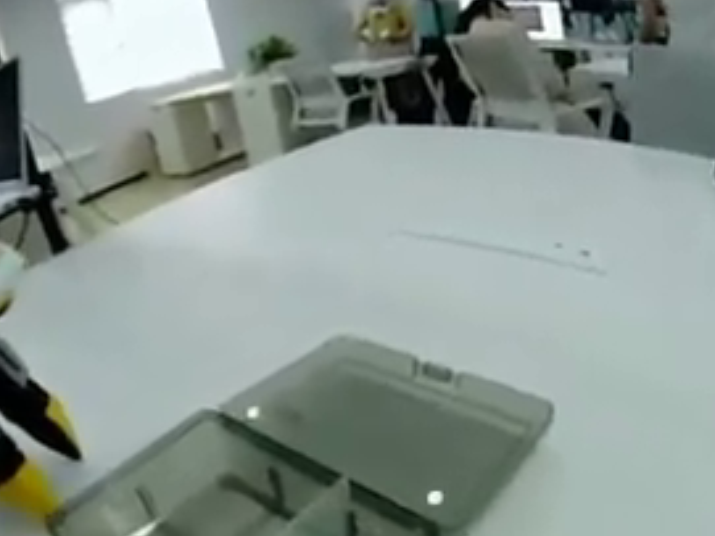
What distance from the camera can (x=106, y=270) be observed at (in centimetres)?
70.5

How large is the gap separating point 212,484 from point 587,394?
25.3 centimetres

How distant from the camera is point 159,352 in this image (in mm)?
472

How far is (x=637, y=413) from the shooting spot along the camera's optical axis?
32.7 centimetres

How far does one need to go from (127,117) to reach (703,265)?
539.4 cm

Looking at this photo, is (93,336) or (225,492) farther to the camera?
(93,336)

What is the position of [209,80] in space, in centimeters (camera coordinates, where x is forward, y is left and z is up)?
(561.6, 147.0, 204.9)

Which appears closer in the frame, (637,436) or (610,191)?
(637,436)

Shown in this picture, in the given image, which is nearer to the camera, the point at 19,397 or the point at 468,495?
the point at 468,495

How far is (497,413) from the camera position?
0.311m

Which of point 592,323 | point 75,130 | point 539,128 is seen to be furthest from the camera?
point 75,130

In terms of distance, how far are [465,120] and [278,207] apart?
3720 millimetres

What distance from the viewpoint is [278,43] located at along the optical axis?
14.419 feet

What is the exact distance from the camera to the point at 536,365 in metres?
0.390

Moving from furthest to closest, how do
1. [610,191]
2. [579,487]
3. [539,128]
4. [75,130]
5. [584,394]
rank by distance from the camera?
[75,130]
[539,128]
[610,191]
[584,394]
[579,487]

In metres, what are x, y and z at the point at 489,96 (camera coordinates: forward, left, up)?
(2.273, -0.578, 0.738)

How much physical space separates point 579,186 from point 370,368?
1.819 feet

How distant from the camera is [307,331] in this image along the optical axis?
18.66 inches

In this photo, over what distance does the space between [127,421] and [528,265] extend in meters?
0.401

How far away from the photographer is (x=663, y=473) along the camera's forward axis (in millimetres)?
277

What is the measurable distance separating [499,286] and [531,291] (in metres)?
0.031

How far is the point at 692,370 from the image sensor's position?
0.359 meters

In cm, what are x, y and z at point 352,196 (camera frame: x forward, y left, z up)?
(83.8, 0.6, 10.7)
